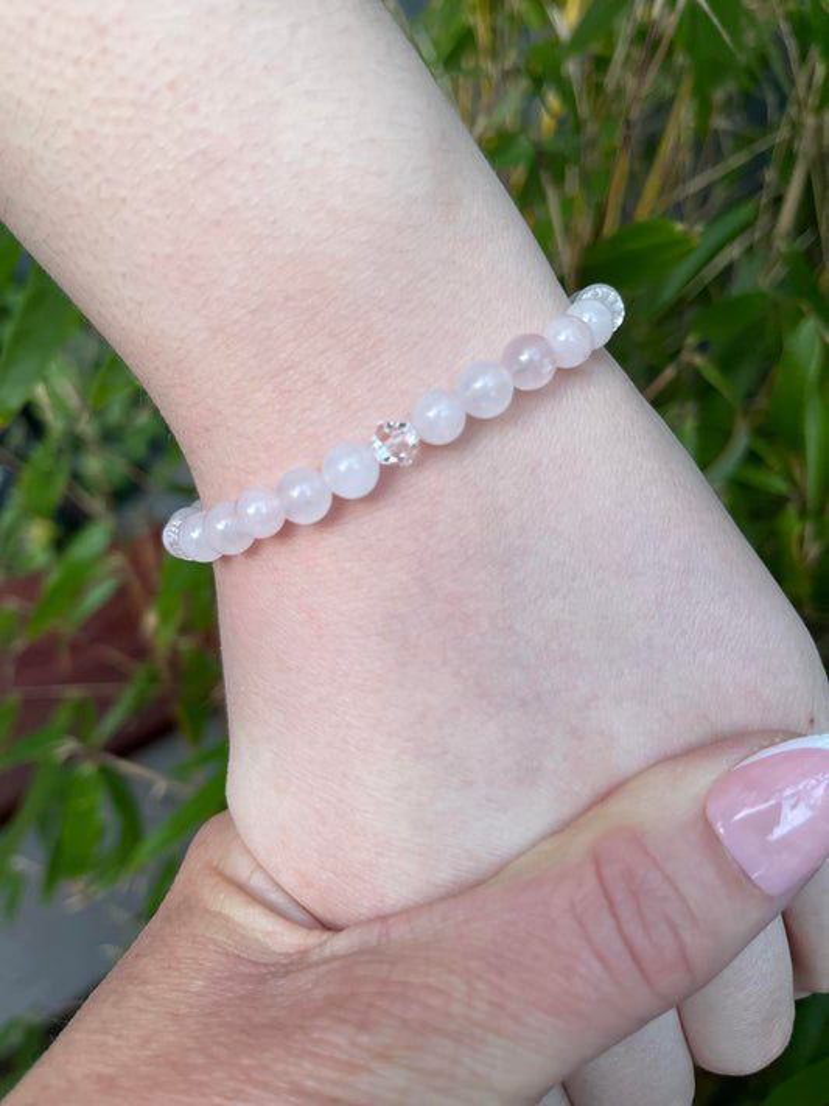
The camera is separated from the bracelet seen at (398, 437) by six inches.
